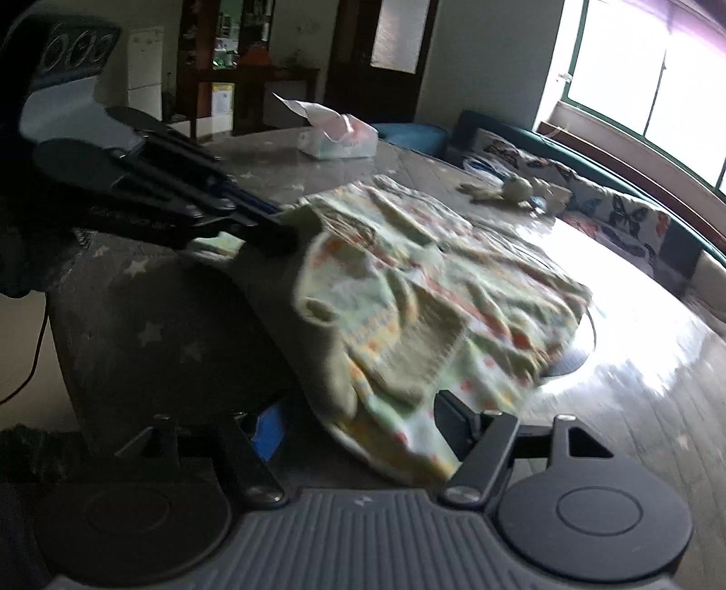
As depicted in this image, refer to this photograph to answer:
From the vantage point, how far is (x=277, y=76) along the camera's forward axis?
2.074 meters

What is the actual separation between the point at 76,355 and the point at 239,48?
3.870 meters

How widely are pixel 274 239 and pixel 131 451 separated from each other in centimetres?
14.2

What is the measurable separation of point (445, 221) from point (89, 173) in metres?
0.391

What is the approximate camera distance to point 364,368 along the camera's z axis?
0.198m

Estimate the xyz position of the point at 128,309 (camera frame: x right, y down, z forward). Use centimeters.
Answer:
(-18.7, -0.4, 22.3)

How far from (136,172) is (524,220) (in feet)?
1.727

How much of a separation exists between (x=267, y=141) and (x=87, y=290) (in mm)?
495

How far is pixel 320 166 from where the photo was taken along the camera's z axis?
1.661ft

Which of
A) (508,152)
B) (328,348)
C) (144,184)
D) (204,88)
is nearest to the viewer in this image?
(144,184)

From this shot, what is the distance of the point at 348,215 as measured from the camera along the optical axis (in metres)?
0.360

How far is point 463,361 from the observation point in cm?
23.1

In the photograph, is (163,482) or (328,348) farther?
(328,348)

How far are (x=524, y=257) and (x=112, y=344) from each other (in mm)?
444

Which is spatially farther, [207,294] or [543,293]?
[543,293]

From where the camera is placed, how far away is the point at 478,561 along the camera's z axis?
0.125ft

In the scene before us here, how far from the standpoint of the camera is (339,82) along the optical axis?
2.309 m

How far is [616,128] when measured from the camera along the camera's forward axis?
1.568 m

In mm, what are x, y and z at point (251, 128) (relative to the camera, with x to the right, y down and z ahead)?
(-1114, -1858, 2884)

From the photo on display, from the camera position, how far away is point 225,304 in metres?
0.246

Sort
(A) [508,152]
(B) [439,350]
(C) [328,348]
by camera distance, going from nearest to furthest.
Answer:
(C) [328,348]
(B) [439,350]
(A) [508,152]

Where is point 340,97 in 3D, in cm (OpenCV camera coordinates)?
(-19.0, -181.0, 240.3)
